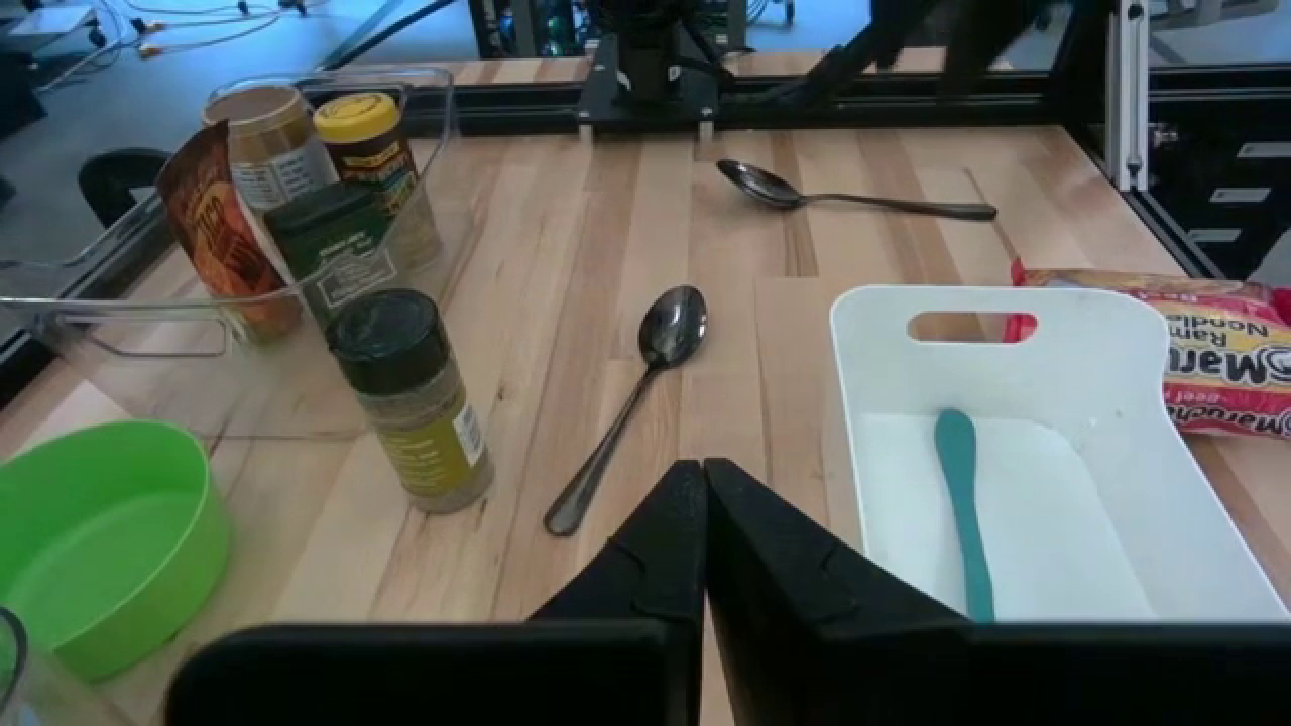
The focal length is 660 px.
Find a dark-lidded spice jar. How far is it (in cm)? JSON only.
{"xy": [388, 339], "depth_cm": 25.1}
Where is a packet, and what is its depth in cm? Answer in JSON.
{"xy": [1225, 315], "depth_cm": 31.3}
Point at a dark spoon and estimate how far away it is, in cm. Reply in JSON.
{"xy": [674, 325], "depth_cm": 37.8}
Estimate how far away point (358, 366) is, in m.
0.25
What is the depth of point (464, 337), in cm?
41.0
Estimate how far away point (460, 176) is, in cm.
55.7
